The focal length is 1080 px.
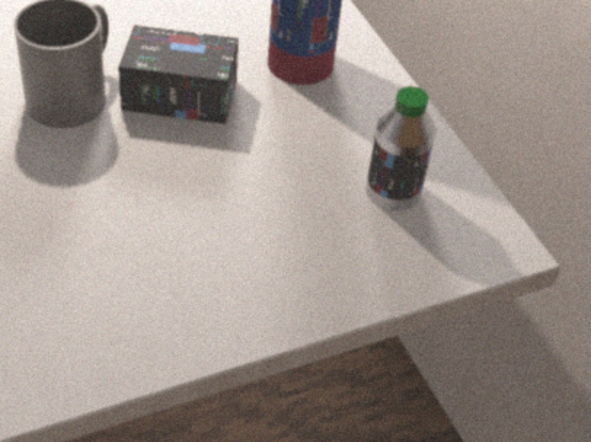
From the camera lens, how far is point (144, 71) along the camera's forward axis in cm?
111.7

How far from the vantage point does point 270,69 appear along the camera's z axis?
4.010ft

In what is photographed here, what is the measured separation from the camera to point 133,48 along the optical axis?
1.14 meters

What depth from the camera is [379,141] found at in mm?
1040

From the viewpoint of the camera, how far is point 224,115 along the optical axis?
3.763 feet

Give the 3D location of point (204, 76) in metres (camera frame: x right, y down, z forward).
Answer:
(-0.094, -0.149, 1.115)

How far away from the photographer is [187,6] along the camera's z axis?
1296 millimetres

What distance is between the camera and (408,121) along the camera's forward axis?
1.02m

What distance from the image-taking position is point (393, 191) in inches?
42.01

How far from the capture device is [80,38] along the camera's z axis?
1150mm
